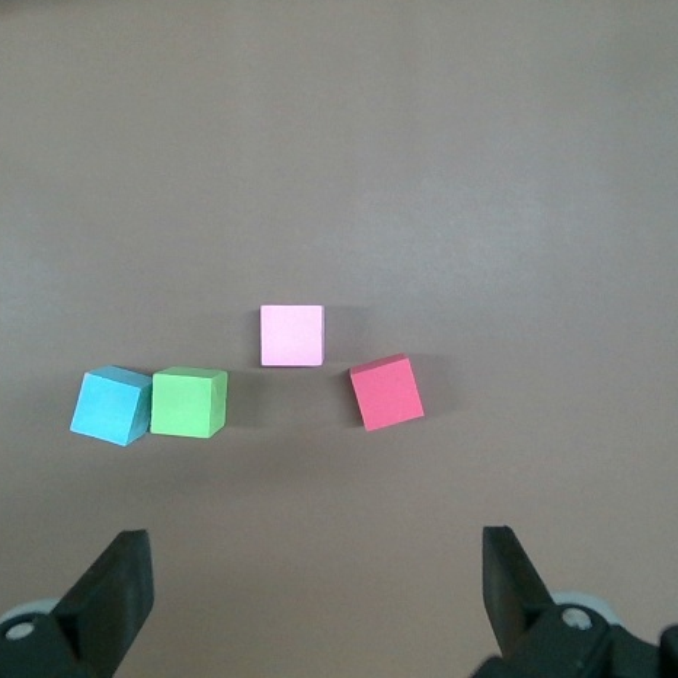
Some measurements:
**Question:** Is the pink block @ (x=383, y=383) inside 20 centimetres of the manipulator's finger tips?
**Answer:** no

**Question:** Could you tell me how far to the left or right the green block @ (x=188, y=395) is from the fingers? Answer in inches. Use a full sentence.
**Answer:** The off-center distance of the green block @ (x=188, y=395) from the gripper centerline is 5.9 inches to the left.

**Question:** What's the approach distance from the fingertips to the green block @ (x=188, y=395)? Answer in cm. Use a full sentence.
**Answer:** Looking down the gripper's axis, the fingertips are behind the green block @ (x=188, y=395) by 38.9 centimetres.

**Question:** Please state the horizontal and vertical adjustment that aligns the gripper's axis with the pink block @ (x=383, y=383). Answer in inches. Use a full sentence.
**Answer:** In the gripper frame, pointing the fingers straight at the pink block @ (x=383, y=383) calls for a shift of 1.7 inches to the right and 1.5 inches down.

